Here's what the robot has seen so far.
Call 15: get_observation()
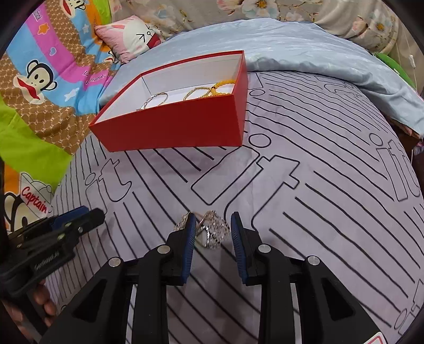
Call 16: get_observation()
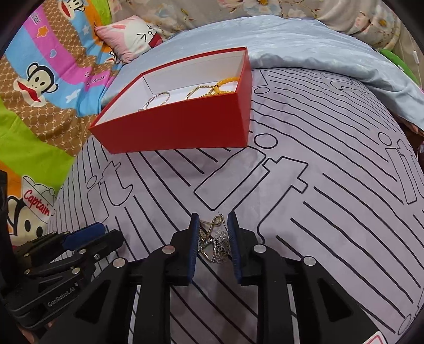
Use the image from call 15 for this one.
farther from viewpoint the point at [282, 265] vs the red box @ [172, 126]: The red box @ [172, 126]
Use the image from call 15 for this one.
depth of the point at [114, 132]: 198 millimetres
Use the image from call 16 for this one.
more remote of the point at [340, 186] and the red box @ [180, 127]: The red box @ [180, 127]
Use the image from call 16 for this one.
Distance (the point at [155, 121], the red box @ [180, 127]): 29 millimetres
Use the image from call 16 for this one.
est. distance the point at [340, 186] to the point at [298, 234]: 63 millimetres
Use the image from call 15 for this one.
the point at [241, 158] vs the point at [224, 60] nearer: The point at [241, 158]
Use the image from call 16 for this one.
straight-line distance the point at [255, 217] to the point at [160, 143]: 141 millimetres
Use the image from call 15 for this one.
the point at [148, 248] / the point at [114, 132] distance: 165 millimetres
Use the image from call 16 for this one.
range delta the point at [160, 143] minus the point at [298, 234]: 81 millimetres
